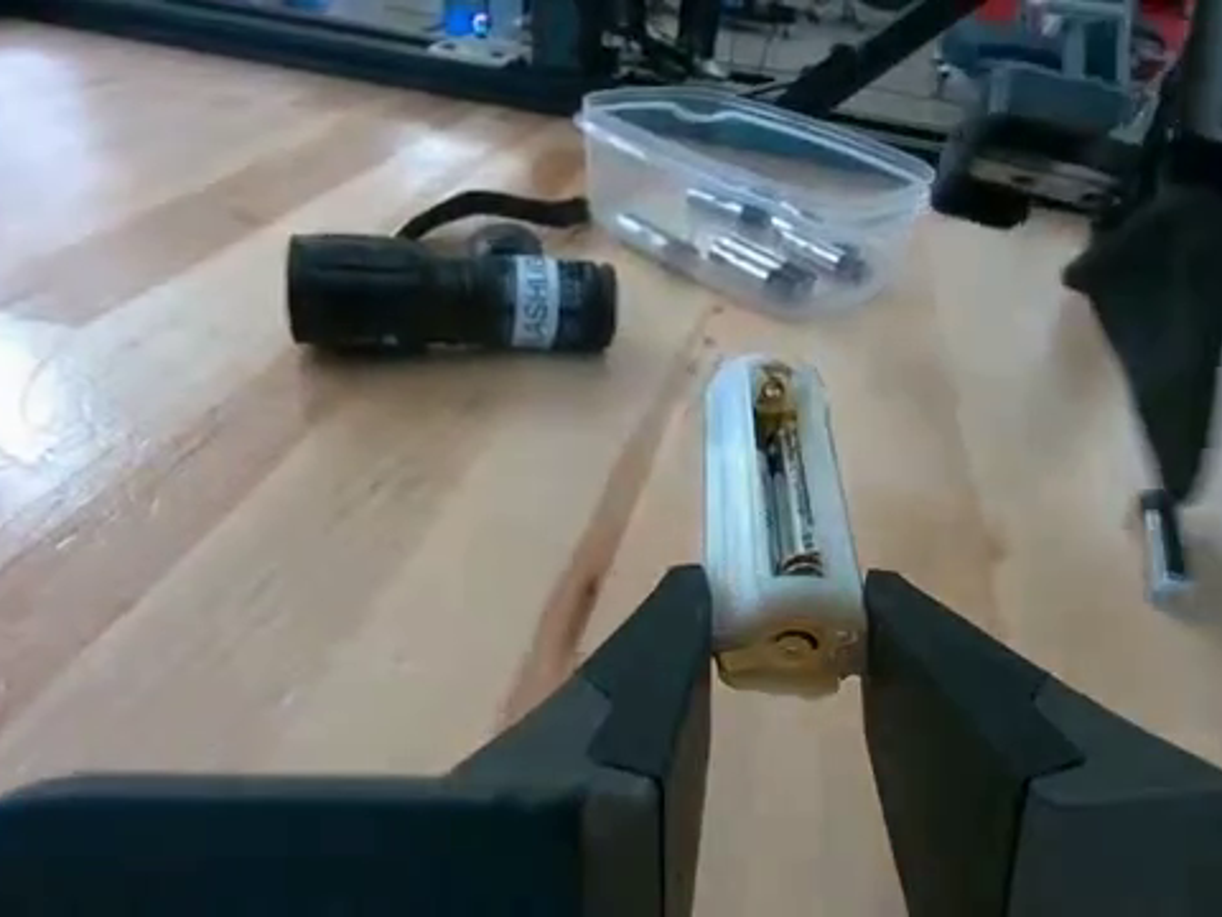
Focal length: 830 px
width of the white battery holder near (777, 520), in centimetres? Tell me briefly. Answer: I'd estimate 1.8cm.
How far away does the white battery holder near (777, 520) sit from the point where this was shot, in centimetres? Tell me briefly. Answer: Close to 10.5cm.
